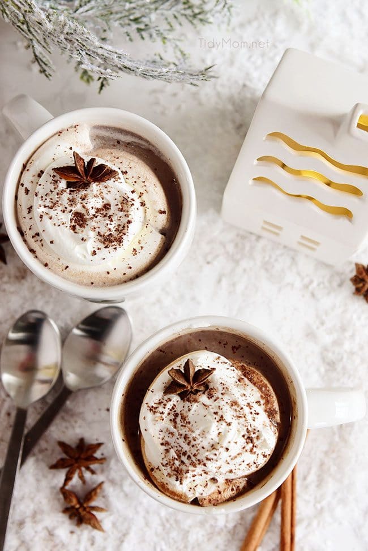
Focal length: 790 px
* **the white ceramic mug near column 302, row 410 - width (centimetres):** 8.9
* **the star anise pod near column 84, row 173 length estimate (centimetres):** 2.8
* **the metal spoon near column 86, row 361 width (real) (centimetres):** 3.2
